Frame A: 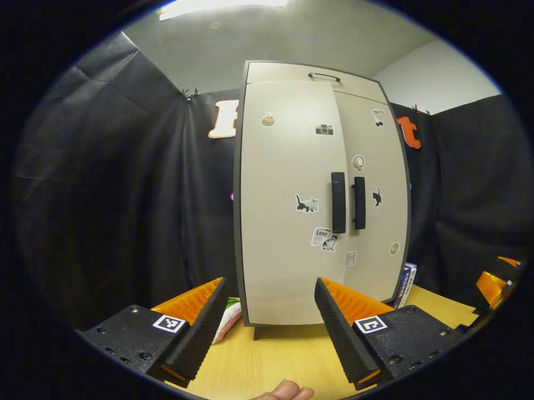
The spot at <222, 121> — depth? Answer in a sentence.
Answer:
Relative to the camera, the spot at <222, 121> sits at a depth of 88.7 cm.
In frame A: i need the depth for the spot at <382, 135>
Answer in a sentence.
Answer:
The spot at <382, 135> sits 41.9 cm from the camera.
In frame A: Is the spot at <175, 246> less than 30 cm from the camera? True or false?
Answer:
false
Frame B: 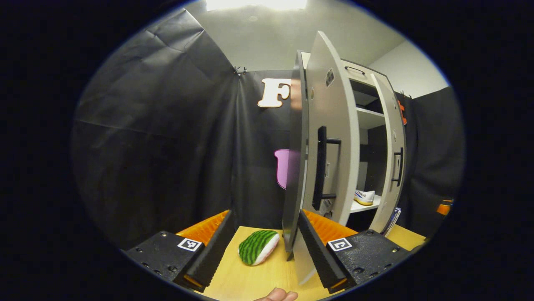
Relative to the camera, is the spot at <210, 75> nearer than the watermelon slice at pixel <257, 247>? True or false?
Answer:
false
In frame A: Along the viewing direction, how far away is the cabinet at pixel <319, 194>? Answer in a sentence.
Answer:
Seen from the camera, the cabinet at pixel <319, 194> lies at a depth of 36.6 cm.
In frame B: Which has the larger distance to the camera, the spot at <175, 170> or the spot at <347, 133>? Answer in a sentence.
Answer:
Ranking the spot at <175, 170> and the spot at <347, 133> by depth, the farther comes out as the spot at <175, 170>.
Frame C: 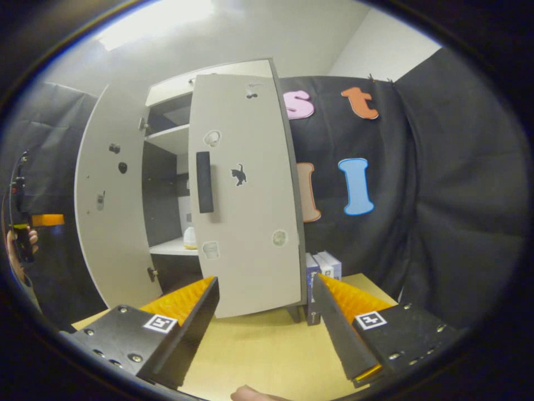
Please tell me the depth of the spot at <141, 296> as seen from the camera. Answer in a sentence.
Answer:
The camera is separated from the spot at <141, 296> by 16.8 cm.
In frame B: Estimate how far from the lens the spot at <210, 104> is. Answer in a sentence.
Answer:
The spot at <210, 104> has a depth from the camera of 60.8 cm.
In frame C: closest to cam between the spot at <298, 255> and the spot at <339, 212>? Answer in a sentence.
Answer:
Of the spot at <298, 255> and the spot at <339, 212>, the lower depth value goes to the spot at <298, 255>.
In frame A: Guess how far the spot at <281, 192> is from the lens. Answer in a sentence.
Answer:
The z-distance from the camera to the spot at <281, 192> is 36.9 cm.
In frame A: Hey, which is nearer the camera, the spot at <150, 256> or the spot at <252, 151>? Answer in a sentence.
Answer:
Of the spot at <150, 256> and the spot at <252, 151>, the camera is closer to the spot at <252, 151>.
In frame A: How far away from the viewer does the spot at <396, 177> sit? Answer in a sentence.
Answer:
The depth of the spot at <396, 177> is 41.3 cm.
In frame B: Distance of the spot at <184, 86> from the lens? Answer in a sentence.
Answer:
The depth of the spot at <184, 86> is 39.4 cm.
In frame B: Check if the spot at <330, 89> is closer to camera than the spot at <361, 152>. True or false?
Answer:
true
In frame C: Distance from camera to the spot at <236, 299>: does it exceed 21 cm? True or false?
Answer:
false
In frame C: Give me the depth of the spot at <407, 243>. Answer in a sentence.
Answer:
Seen from the camera, the spot at <407, 243> lies at a depth of 36.0 cm.
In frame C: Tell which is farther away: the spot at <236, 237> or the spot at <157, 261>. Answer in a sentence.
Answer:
Out of the spot at <236, 237> and the spot at <157, 261>, the one further from the camera is the spot at <157, 261>.
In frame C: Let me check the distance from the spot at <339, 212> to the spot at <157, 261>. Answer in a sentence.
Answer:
The 3D distance between the spot at <339, 212> and the spot at <157, 261> comes to 36.8 cm.
